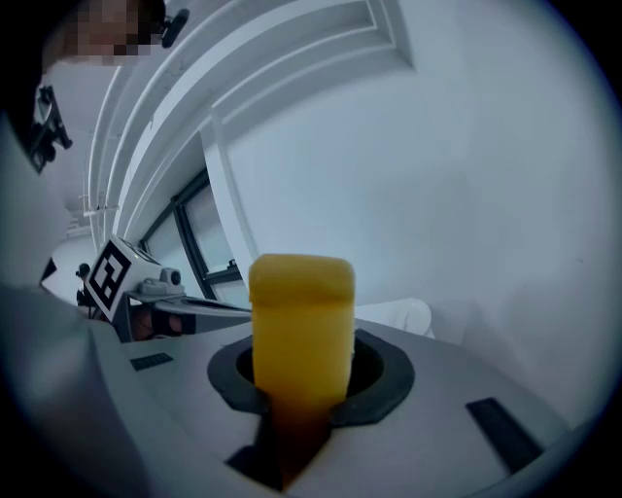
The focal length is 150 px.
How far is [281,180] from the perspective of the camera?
1.790 feet

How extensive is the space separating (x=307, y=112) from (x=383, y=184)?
1.312 feet

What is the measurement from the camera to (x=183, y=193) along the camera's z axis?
1.02 m

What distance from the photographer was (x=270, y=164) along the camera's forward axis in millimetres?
540

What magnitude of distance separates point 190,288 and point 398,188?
2.11 meters

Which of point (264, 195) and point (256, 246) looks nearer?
point (264, 195)

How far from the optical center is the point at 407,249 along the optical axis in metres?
0.48

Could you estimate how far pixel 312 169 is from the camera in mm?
506

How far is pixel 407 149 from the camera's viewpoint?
397 mm

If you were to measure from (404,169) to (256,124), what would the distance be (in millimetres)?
628

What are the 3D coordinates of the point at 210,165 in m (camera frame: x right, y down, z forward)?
(-0.491, -0.390, 0.571)

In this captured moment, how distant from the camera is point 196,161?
787 mm

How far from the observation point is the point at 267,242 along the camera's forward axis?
63.5 centimetres

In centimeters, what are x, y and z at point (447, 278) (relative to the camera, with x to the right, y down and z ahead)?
(53.7, 12.7, 45.6)

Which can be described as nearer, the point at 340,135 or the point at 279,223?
the point at 340,135

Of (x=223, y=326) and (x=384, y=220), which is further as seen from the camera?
(x=384, y=220)

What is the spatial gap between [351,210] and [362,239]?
4.47 inches
